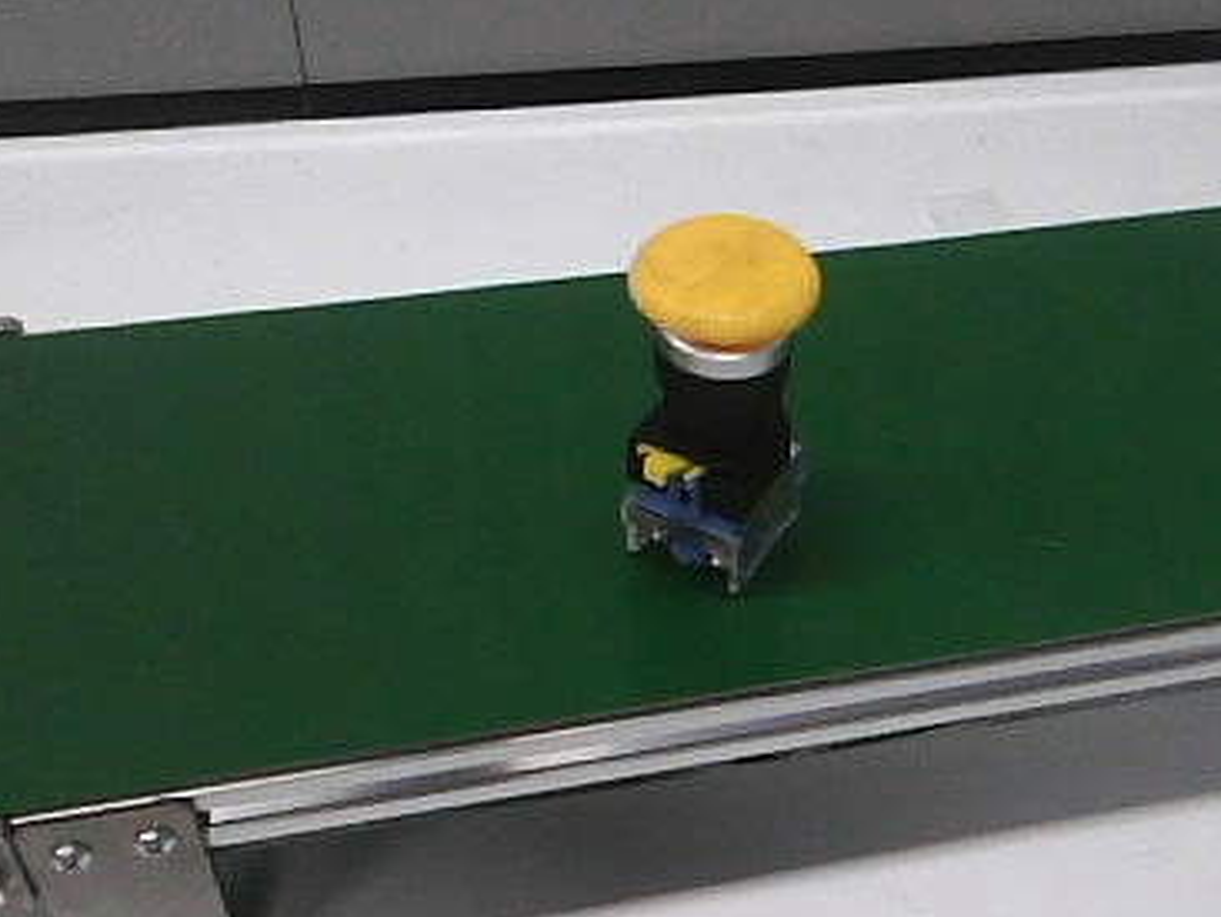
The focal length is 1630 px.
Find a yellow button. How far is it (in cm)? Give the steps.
Pixel: (725, 281)
Edge pixels: (628, 281), (819, 281)
Span in pixels = 819 - 628 = 191 px
Real span ≈ 3.7 cm
Depth = focal length · real span / span in pixels = 1630 · 3.7 / 191 = 31.6 cm
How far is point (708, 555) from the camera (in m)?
0.36
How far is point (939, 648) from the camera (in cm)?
36.3
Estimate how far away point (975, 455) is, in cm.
40.5
